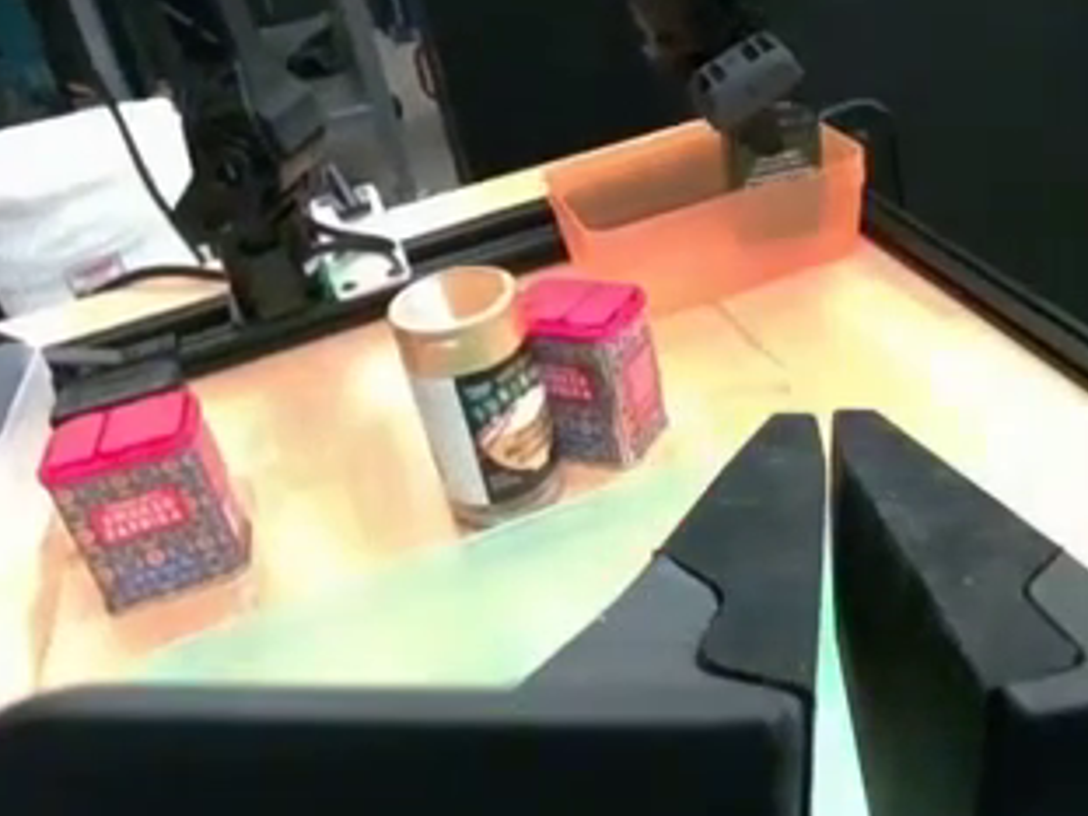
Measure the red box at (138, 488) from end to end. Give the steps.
True size ≈ 9.0 cm
Edge pixels: (105, 408), (181, 589)
Size in the image = √((181 − 105)² + (589 − 408)²) = 196 px
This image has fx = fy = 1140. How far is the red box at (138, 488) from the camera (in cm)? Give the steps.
Depth = focal length × true size / size in the image = 1140 × 9.0 / 196 = 52.3 cm
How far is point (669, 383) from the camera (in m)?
0.622
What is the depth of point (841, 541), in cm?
8.8
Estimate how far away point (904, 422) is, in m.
0.561
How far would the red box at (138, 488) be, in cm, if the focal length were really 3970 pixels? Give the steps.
Depth = focal length × true size / size in the image = 3970 × 9.0 / 196 = 182.3 cm
